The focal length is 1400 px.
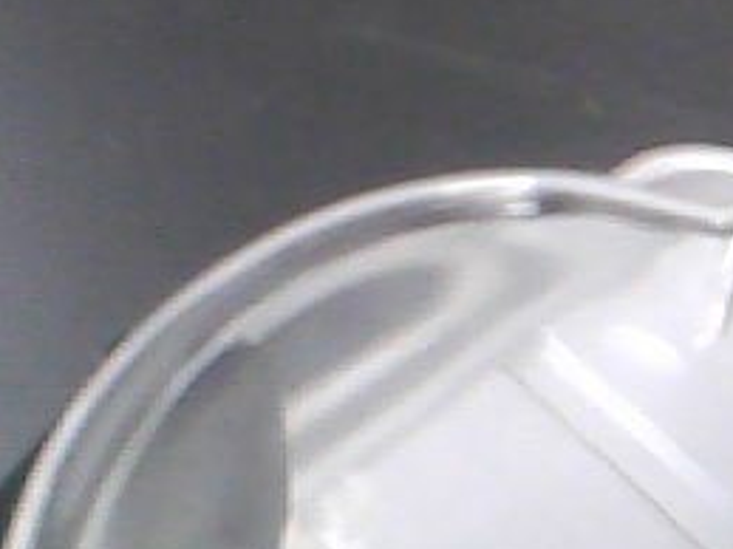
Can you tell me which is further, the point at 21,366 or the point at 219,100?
the point at 219,100

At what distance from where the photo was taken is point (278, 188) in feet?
0.874

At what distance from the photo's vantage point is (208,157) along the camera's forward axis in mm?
274

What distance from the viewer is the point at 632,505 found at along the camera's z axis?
213 mm

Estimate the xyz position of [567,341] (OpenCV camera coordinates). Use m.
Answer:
(0.017, 0.006, 0.116)

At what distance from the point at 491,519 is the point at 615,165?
78 mm

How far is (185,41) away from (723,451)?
152mm

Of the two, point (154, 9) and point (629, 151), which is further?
point (154, 9)

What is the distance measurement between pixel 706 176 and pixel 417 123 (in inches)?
2.28

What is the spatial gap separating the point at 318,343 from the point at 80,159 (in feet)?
0.577

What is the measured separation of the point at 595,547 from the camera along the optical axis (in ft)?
0.700

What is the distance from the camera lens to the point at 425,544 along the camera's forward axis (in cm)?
21.7

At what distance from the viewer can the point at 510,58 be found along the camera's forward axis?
29.0 centimetres

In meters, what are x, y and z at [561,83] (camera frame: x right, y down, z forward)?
(0.040, -0.039, 0.283)

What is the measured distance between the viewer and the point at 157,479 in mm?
101

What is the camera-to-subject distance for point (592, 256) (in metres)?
0.108

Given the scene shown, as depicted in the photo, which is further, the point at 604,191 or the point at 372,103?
the point at 372,103

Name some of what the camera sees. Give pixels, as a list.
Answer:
- beaker (516,513)
